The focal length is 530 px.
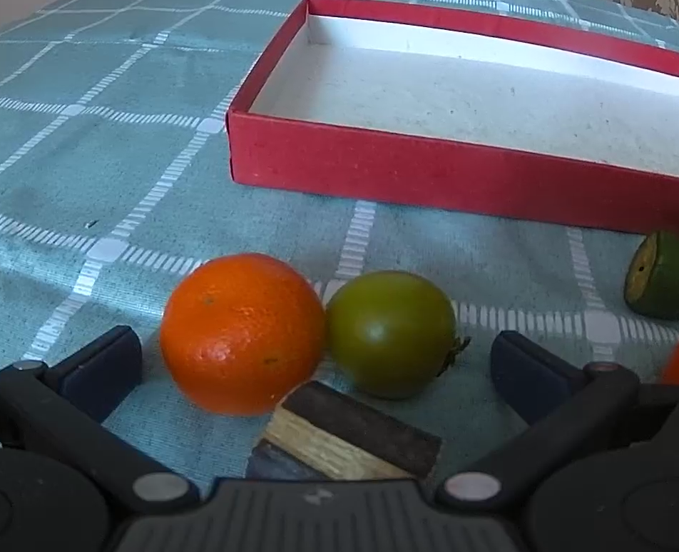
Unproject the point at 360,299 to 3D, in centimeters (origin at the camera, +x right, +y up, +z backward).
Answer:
(0.5, -0.6, -13.7)

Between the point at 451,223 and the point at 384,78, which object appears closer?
the point at 451,223

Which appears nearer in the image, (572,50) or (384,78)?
(384,78)

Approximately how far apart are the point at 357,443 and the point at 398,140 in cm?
12.0

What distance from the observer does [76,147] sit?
239mm

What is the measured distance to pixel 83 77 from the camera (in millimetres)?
301

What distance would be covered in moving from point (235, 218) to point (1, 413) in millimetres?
133

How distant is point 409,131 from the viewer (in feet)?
0.841

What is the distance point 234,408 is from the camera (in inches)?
5.17

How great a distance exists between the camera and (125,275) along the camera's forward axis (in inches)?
6.92

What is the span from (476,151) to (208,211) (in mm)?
107

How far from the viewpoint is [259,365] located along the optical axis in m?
0.125

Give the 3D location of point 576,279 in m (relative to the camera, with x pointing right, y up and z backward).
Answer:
(0.090, -0.003, -0.189)

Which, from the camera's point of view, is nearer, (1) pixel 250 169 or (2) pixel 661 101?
(1) pixel 250 169

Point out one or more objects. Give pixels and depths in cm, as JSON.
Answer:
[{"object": "dark wooden block", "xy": [354, 435], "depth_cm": 10.7}, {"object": "large round orange", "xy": [243, 332], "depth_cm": 12.4}, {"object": "green tomato", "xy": [391, 335], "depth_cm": 13.3}, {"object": "white floor", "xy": [510, 98], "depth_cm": 29.5}]

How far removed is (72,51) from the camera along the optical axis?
13.25 inches

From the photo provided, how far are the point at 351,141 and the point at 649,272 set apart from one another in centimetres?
12.0

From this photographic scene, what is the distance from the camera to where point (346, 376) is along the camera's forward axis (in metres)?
0.142
